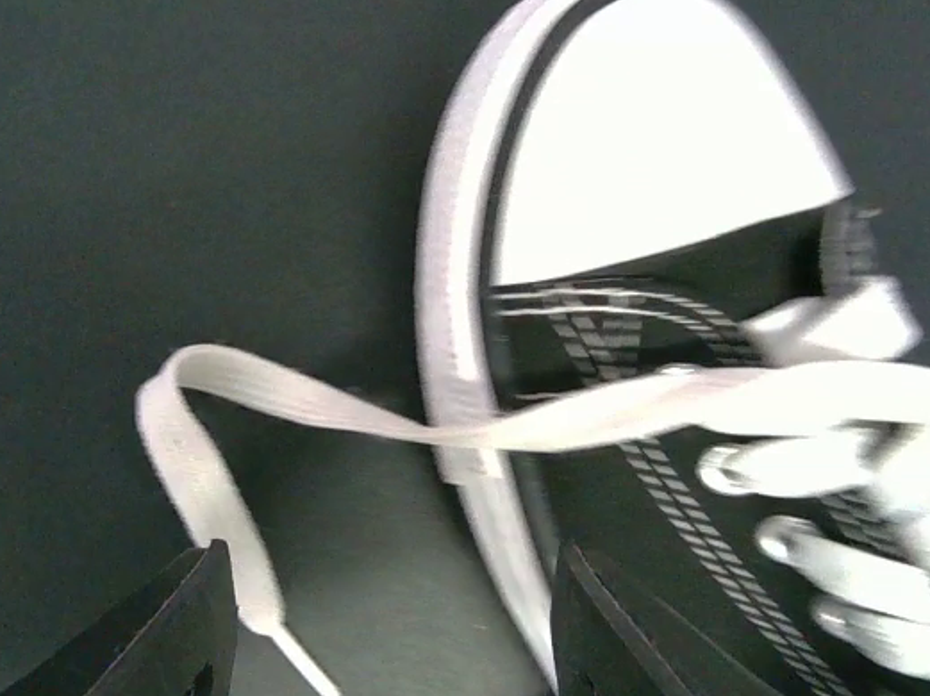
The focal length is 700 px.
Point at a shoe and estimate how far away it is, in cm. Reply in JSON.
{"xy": [647, 248], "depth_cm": 11.5}
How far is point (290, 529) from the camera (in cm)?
13.7
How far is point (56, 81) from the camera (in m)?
0.135
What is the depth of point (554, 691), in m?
0.144
